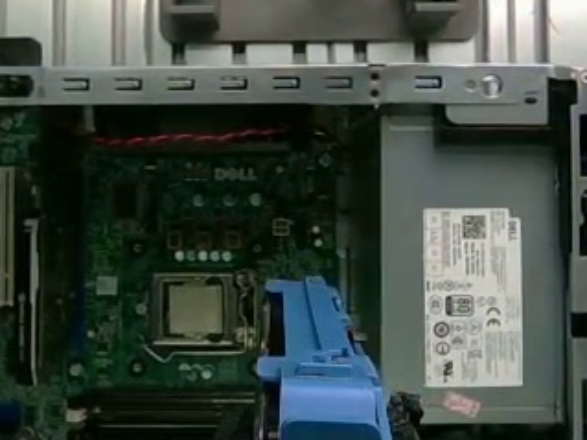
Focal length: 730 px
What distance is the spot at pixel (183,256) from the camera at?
Approx. 45.6 centimeters
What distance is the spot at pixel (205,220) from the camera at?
Approx. 45.8 centimeters
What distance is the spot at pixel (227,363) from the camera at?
Approx. 46.2 centimeters
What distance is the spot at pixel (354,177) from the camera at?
Approx. 44.7 centimeters
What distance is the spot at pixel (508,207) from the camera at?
Approx. 32.1 centimeters
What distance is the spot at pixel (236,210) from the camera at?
Approx. 45.8 centimeters
